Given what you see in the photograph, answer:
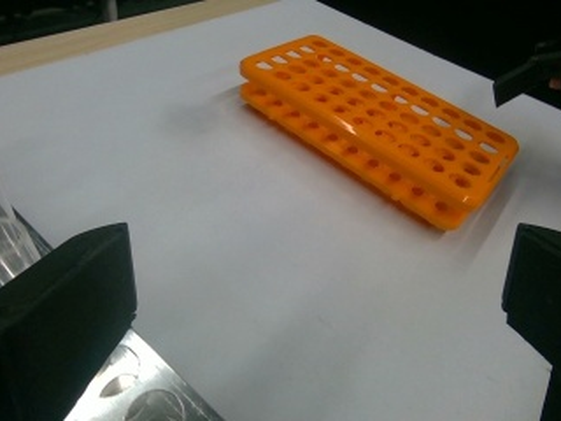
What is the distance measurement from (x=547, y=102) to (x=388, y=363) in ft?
1.604

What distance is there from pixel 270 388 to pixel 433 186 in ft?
0.595

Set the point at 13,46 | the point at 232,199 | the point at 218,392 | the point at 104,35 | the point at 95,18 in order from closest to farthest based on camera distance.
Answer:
1. the point at 218,392
2. the point at 232,199
3. the point at 13,46
4. the point at 104,35
5. the point at 95,18

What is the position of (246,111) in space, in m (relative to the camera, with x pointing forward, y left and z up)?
(0.382, 0.034, 0.099)

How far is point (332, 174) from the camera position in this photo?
0.339 metres

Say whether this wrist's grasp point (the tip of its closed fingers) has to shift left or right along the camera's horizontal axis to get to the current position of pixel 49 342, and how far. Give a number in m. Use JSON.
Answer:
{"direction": "left", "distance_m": 0.047}

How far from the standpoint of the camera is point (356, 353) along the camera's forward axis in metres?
0.230

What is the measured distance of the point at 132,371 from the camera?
0.189 m

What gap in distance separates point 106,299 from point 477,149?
319 millimetres

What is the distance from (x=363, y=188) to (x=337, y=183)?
0.024 meters

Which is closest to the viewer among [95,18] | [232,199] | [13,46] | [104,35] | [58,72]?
[232,199]

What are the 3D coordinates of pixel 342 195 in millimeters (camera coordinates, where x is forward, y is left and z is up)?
(323, -53, 13)

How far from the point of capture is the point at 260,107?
36.1 centimetres

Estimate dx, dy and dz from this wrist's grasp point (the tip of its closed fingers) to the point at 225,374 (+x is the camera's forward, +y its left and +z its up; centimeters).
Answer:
(9.6, 4.1, -8.3)

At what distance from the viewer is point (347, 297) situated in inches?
10.09

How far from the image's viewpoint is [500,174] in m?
0.303

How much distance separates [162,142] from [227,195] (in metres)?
0.082

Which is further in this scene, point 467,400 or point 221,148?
point 221,148

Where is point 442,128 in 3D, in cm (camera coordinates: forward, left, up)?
(33.1, -14.2, 7.1)

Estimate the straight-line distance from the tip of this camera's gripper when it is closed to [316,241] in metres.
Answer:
0.173

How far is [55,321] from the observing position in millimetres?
62

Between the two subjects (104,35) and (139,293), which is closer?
(139,293)

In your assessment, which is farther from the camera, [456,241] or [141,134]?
[141,134]

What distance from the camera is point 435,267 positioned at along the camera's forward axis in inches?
11.27

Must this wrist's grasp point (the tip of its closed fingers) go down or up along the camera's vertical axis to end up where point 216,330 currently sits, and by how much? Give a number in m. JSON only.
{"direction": "down", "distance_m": 0.063}

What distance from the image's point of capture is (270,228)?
28.5cm

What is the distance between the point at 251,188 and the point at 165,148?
0.278 ft
